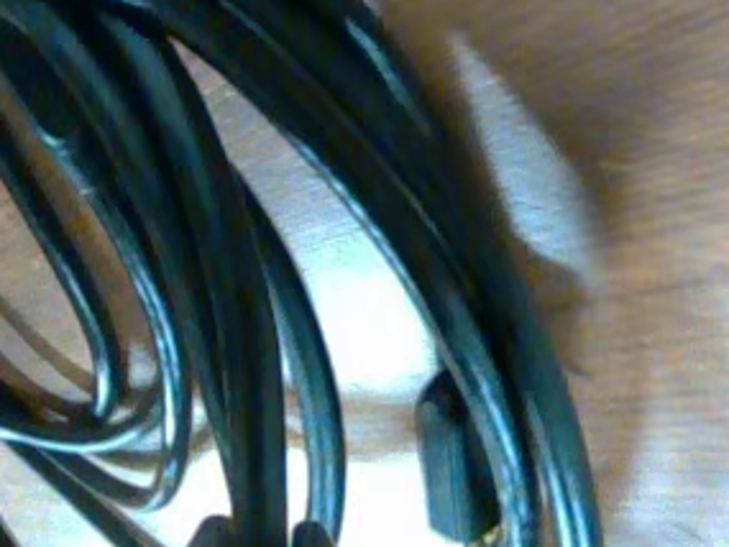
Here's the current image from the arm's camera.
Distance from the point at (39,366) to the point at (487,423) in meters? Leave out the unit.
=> 0.134
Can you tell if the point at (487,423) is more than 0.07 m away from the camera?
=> yep
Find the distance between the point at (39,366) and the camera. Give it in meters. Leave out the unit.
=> 0.197
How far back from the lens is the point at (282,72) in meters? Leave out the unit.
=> 0.088
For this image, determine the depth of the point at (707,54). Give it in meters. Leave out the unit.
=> 0.083
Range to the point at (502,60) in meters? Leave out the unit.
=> 0.094
